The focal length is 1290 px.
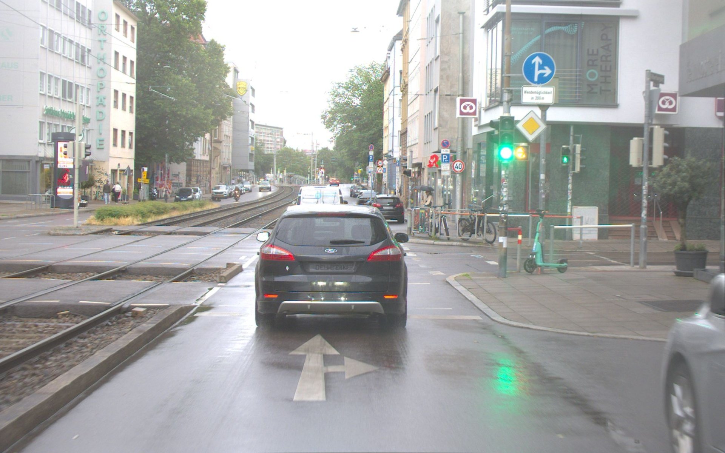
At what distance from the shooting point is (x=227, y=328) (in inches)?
598

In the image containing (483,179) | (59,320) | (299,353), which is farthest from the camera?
(483,179)

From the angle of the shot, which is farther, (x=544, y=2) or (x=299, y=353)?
(x=544, y=2)

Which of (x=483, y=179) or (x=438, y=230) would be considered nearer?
(x=438, y=230)

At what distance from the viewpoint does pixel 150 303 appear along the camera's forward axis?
60.3ft

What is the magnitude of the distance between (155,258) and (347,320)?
17.0 metres

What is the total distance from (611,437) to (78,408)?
12.7 ft

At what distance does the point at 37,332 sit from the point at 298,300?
13.1 feet

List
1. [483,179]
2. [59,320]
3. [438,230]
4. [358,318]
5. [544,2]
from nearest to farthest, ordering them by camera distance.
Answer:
[358,318] → [59,320] → [544,2] → [438,230] → [483,179]

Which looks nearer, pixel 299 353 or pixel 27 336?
pixel 299 353

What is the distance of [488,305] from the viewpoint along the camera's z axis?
728 inches

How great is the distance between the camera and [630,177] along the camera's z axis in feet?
145

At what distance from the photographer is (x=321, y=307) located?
14.1m

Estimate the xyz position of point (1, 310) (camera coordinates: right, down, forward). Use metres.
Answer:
(-4.70, 1.16, 16.94)

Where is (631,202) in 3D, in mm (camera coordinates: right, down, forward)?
(9287, -650, 44239)

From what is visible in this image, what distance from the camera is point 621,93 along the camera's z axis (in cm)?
4133

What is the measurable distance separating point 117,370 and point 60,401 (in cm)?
217

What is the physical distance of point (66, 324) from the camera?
16.8 metres

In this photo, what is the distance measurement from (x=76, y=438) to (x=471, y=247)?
104 ft

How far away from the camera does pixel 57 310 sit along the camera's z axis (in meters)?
18.0

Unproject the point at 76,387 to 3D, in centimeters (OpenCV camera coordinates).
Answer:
(-211, 122, 961)

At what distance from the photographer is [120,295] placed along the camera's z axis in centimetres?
1942

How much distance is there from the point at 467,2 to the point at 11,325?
1767 inches
